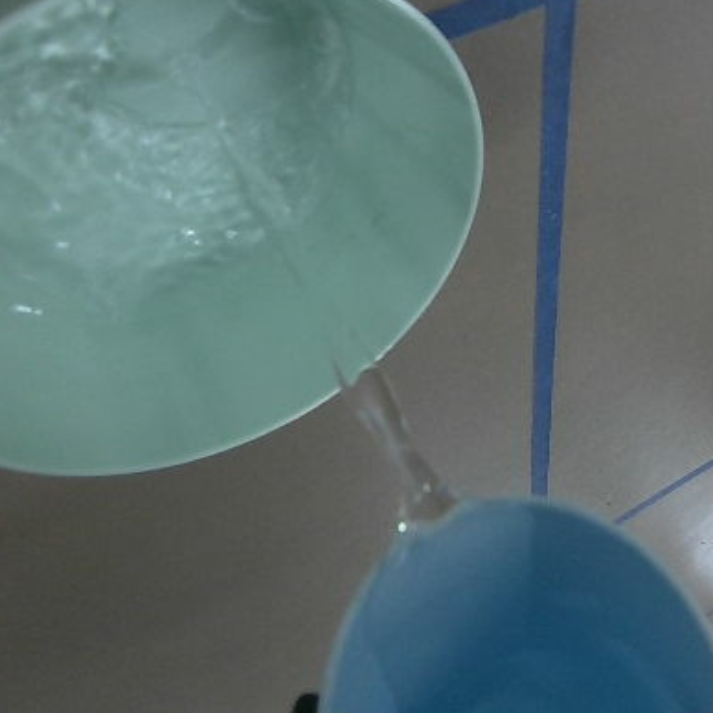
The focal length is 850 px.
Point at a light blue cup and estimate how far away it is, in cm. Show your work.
Pixel: (511, 607)
Edge pixels: (351, 606), (691, 606)
Size in pixels = 691 − 351 = 340 px
Physical size ≈ 6.3 cm
Distance = focal length × physical size / size in pixels = 850 × 6.3 / 340 = 15.8 cm
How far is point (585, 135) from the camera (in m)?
0.266
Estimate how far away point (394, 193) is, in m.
0.201
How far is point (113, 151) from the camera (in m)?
0.181
